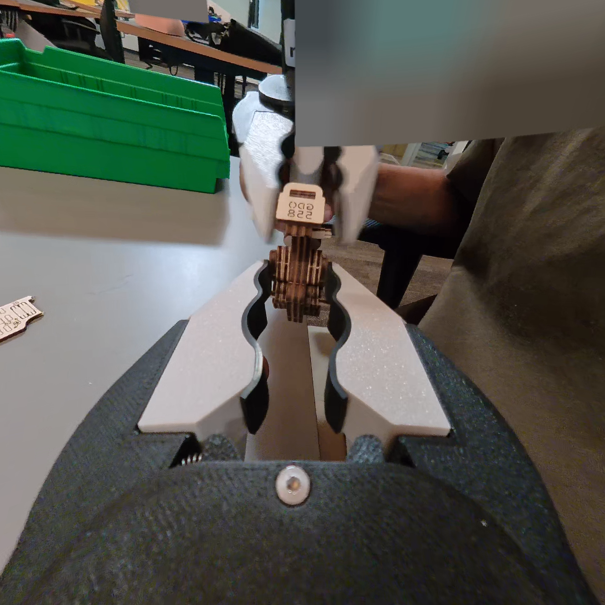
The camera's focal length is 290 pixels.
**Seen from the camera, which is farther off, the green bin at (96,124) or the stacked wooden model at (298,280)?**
the green bin

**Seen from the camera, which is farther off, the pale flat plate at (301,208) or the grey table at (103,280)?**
the grey table

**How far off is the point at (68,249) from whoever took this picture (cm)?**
25.8 centimetres

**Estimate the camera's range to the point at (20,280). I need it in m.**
0.221 metres

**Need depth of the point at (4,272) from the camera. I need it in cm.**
22.3 centimetres

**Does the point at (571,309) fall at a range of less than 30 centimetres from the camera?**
yes

